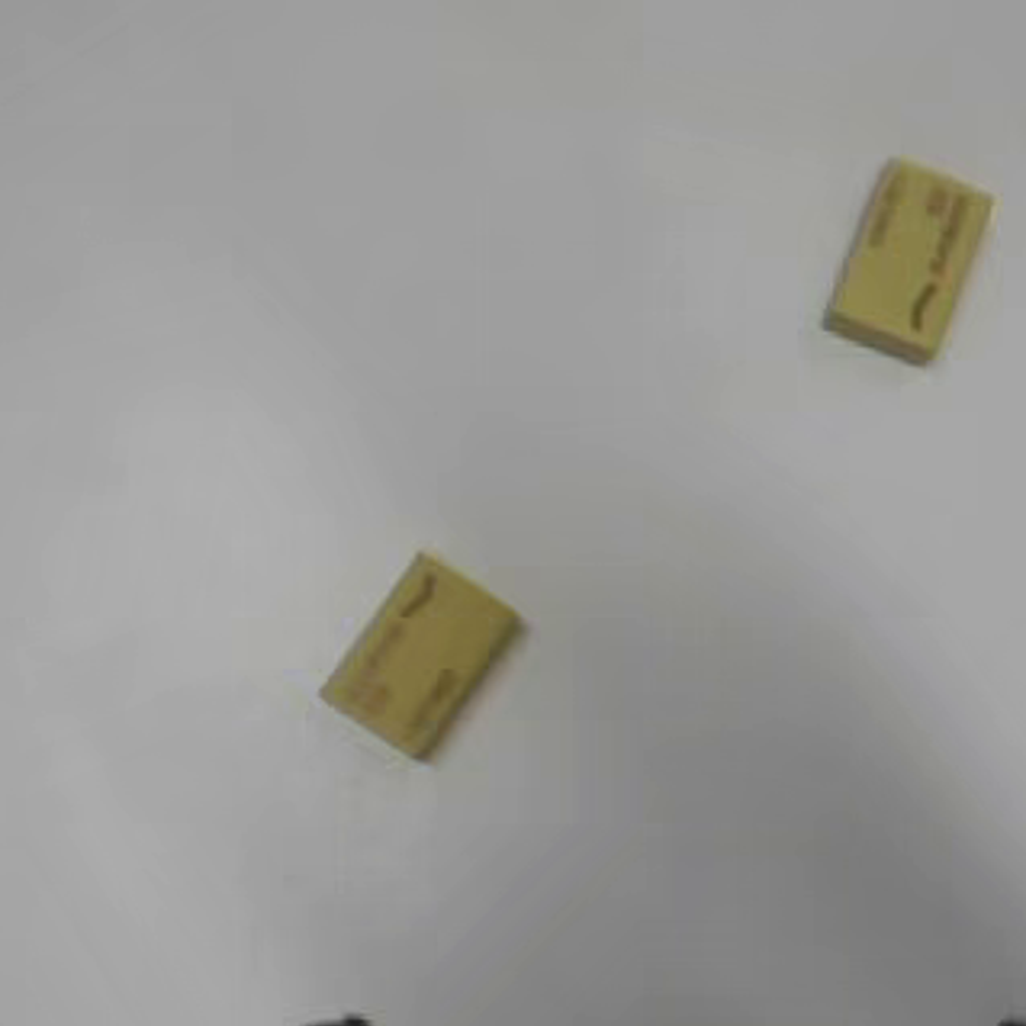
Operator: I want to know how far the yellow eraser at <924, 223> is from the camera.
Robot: 30.5 centimetres or so.
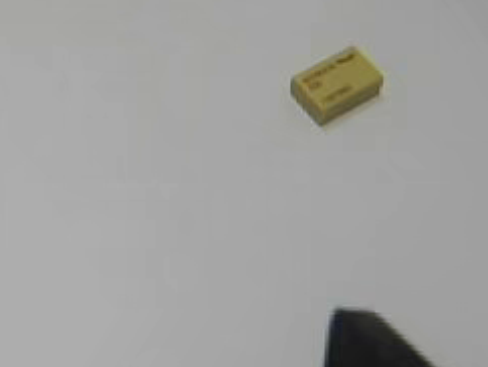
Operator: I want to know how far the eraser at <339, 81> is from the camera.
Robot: 41.0 centimetres or so.
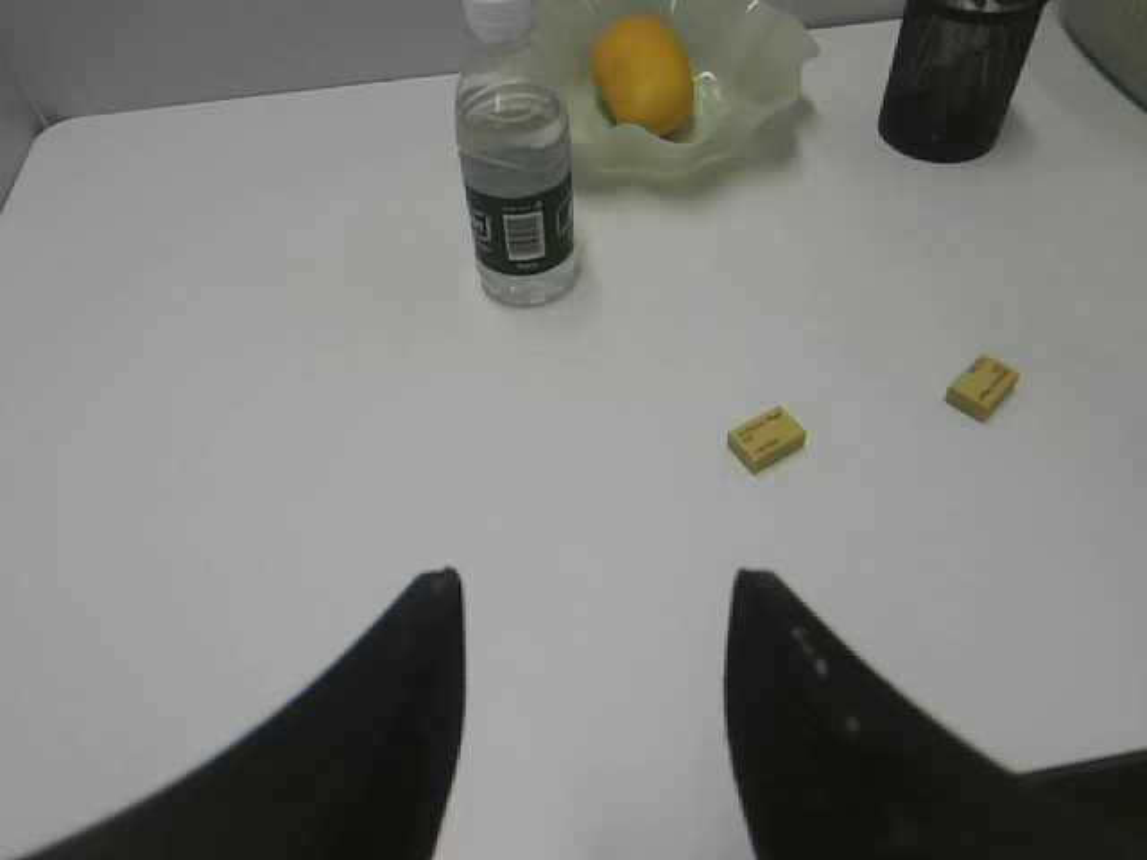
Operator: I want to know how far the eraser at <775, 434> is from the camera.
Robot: 42.6 centimetres or so.
